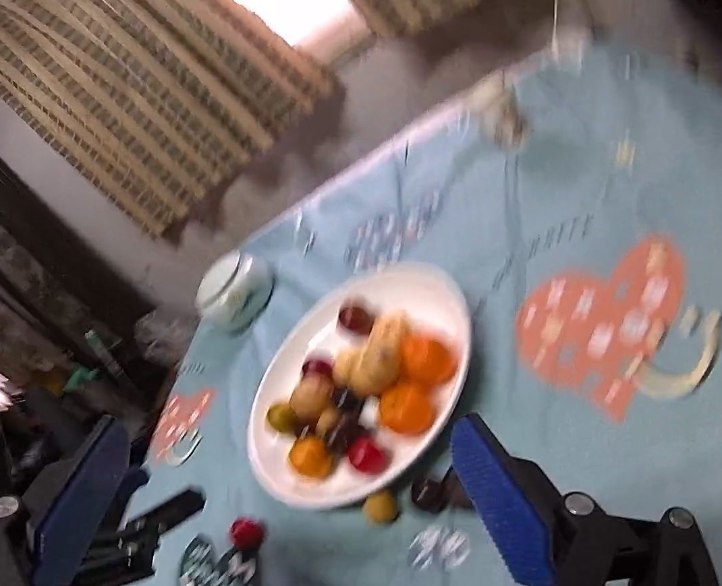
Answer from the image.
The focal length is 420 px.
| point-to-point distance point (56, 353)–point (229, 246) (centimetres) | 126.6 |
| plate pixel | (433, 295) |
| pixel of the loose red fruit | (245, 531) |
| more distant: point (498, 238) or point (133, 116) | point (133, 116) |
